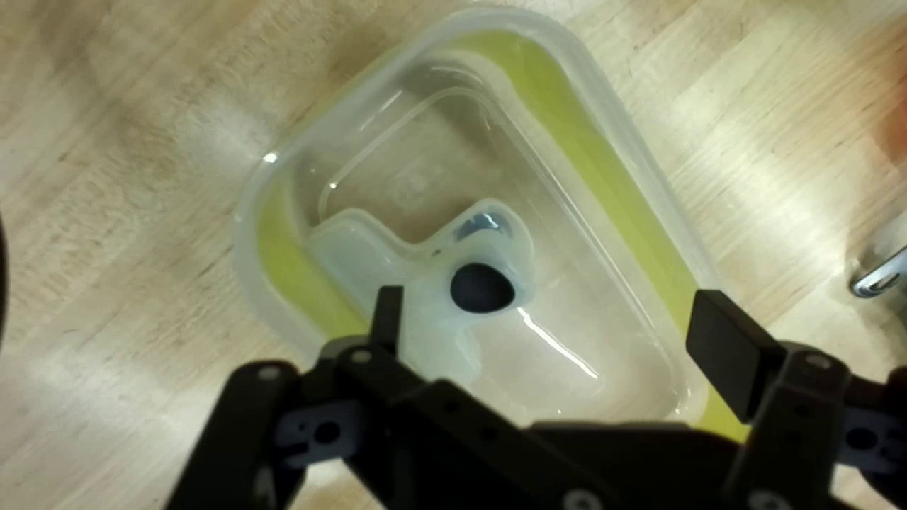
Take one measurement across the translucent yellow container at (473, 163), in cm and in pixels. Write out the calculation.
Real size ≈ 19.0 cm
Edge pixels: (240, 201), (688, 225)
Size in pixels = √((688 − 240)² + (225 − 201)²) = 449 px
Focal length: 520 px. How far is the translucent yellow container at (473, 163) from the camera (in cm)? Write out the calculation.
Distance from the camera = focal length × real size ÷ size in pixels = 520 × 19.0 ÷ 449 = 22.0 cm
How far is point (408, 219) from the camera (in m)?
0.21
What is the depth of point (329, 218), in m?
0.20
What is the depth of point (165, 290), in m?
0.20
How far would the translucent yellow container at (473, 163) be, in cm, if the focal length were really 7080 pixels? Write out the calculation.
Distance from the camera = focal length × real size ÷ size in pixels = 7080 × 19.0 ÷ 449 = 299.6 cm
